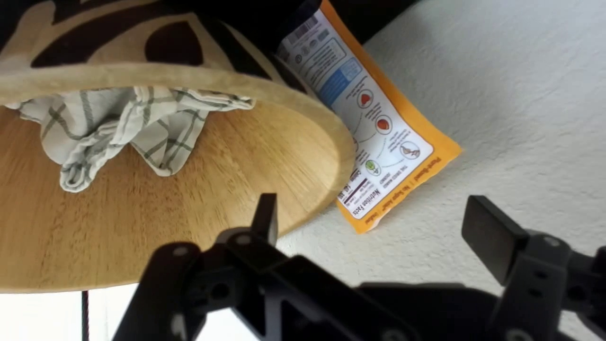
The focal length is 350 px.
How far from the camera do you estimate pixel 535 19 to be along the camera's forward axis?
28.1 cm

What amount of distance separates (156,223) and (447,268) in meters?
0.296

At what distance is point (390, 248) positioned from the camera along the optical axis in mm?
326

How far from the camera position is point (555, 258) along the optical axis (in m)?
0.108

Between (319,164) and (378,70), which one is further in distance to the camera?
(319,164)

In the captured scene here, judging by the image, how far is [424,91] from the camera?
12.96 inches

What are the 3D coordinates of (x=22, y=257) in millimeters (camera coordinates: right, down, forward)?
(-238, 72, 292)

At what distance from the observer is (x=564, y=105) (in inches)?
10.30

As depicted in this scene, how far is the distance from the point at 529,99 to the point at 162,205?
0.365 metres

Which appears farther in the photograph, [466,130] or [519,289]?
[466,130]

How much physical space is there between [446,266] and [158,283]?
10.27 inches

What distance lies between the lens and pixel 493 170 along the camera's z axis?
284 mm

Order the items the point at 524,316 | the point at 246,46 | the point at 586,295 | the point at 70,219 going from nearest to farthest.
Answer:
the point at 524,316 → the point at 586,295 → the point at 246,46 → the point at 70,219

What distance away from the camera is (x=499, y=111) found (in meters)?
0.288

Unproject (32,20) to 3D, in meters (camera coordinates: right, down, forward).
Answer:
(-0.124, -0.069, 0.158)

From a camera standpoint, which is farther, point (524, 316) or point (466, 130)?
point (466, 130)

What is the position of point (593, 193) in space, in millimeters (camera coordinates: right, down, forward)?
(202, 15, 244)

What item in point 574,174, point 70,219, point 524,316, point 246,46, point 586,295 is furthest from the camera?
point 70,219

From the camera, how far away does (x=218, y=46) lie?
6.47 inches

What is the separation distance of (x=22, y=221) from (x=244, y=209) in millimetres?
194

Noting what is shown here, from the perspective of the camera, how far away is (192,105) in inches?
10.52

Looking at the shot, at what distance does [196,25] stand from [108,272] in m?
0.281

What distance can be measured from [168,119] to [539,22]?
345 millimetres
